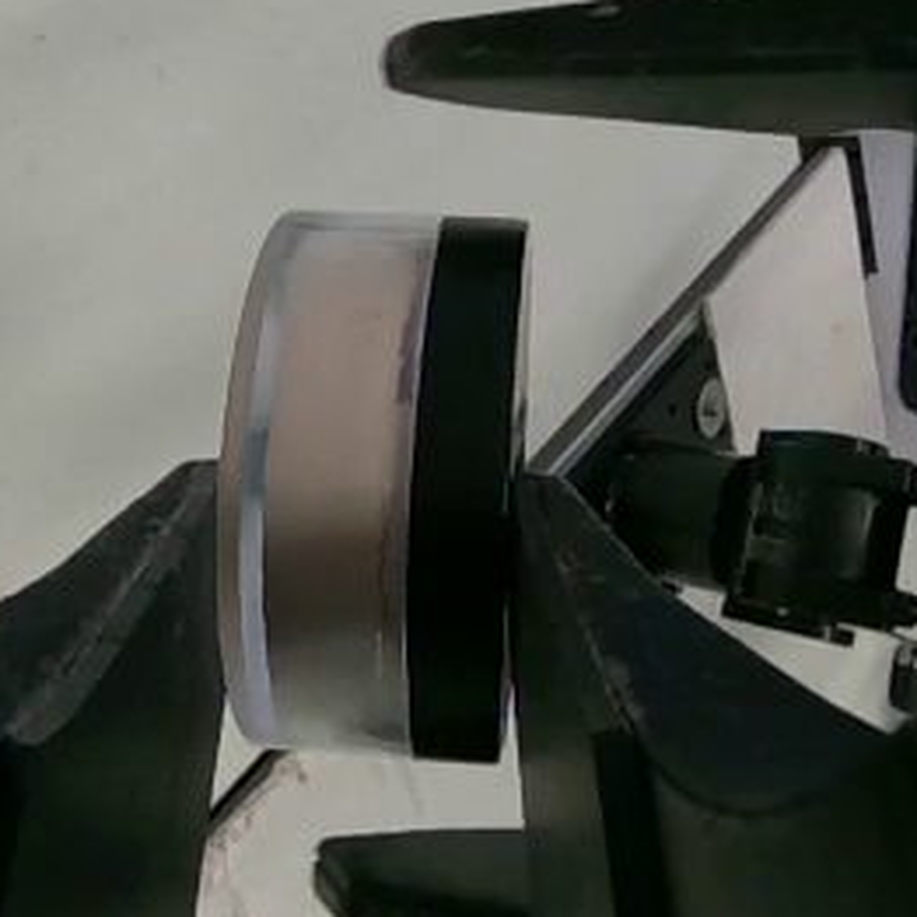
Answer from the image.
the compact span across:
28 millimetres
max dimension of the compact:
55 millimetres
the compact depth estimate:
128 millimetres
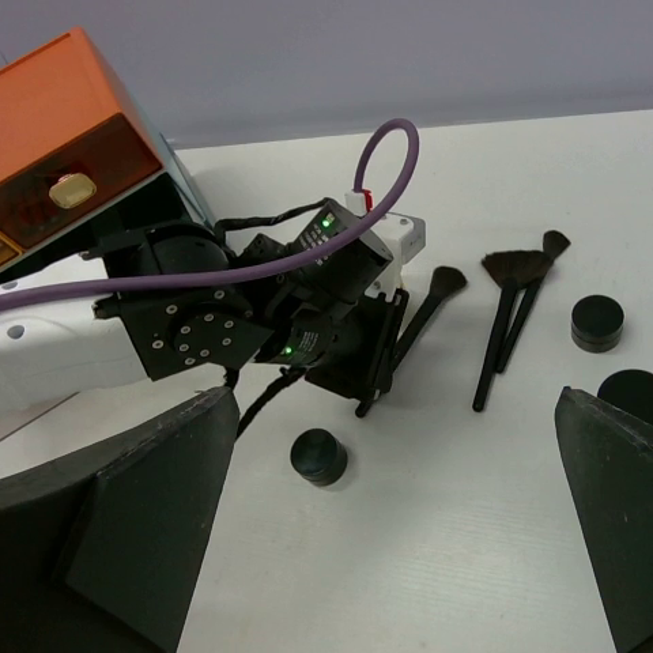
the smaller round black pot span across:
53 millimetres
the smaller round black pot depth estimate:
474 millimetres
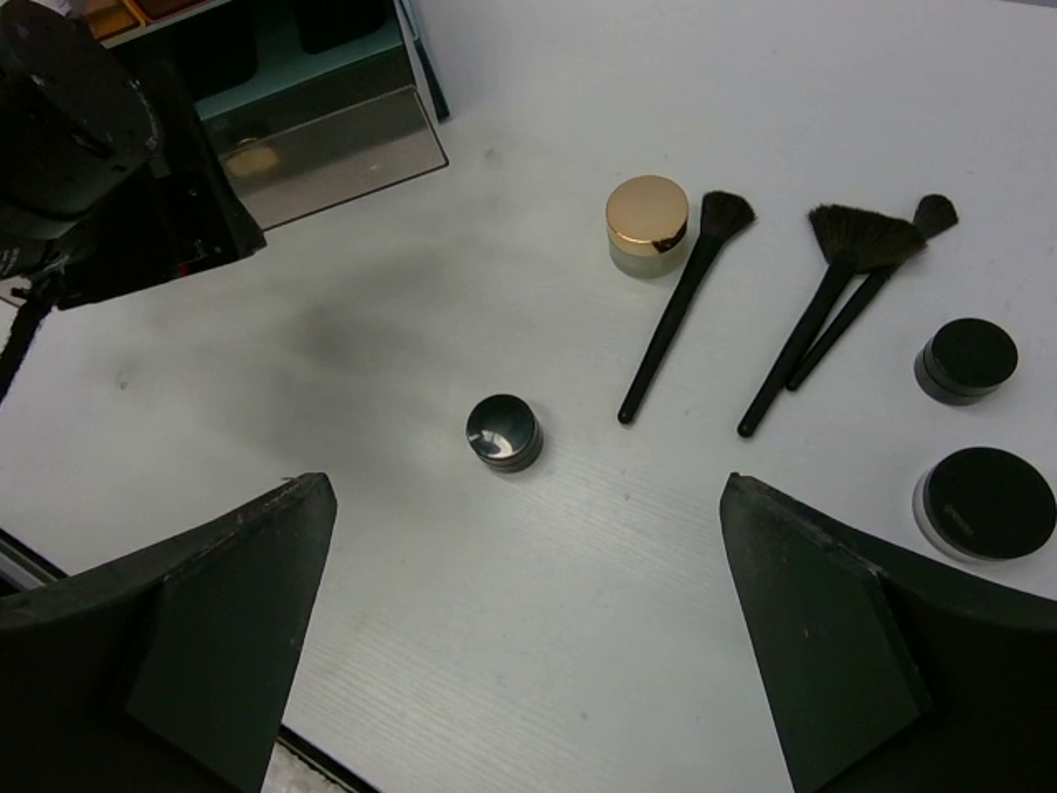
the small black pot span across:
45 millimetres
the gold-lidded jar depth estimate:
432 millimetres
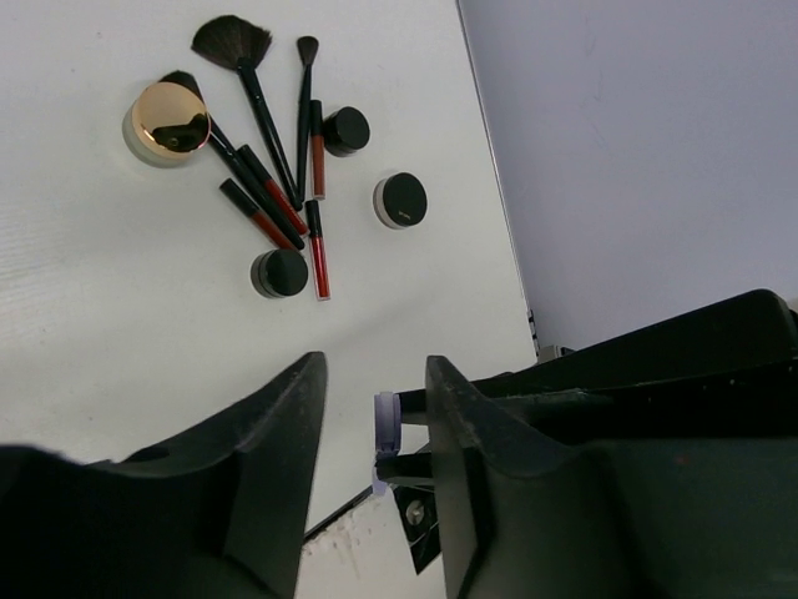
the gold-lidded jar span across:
68 millimetres
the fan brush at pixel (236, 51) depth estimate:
451 millimetres
